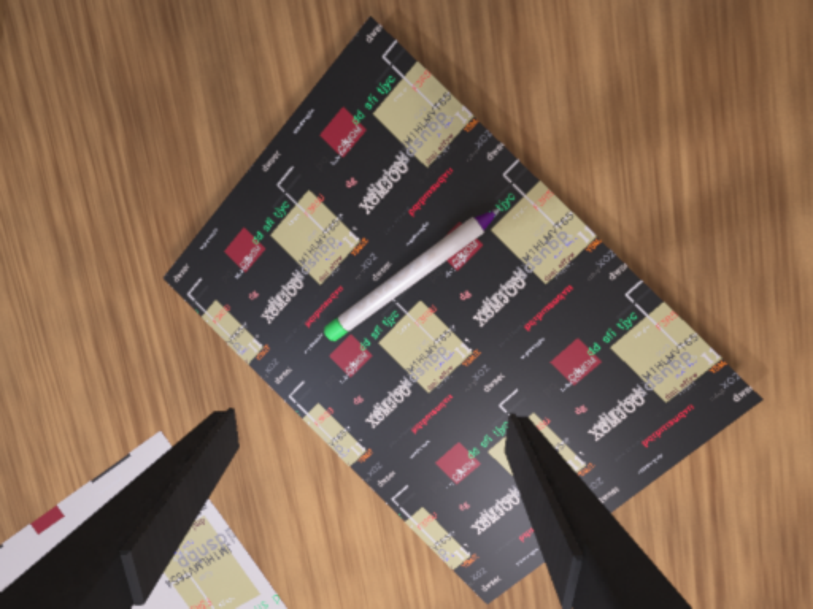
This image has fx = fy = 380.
Q: I'd like the distance from the camera to the pen located at (x=408, y=275).
A: 6 inches
Q: how far left-right is point (x=73, y=38) relative to the hand
A: 6 inches left
Q: Is the gripper lined up with the book located at (x=454, y=325) to within 0.7 inches?
A: No
Q: How far is it, along the gripper's heading, from the fingertips to the book located at (x=454, y=325)?
A: 3 inches
Q: how much do we translate the arm in the plane normal to the approach direction to target the pen located at (x=408, y=275)
A: 0 inches right, 1 inch up
Q: Which horizontal and vertical shift centers the end effector on point (x=356, y=146)?
A: 0 inches left, 3 inches up
Q: From the wrist camera view, how far is point (x=334, y=184) from the fingertips?
A: 4 inches
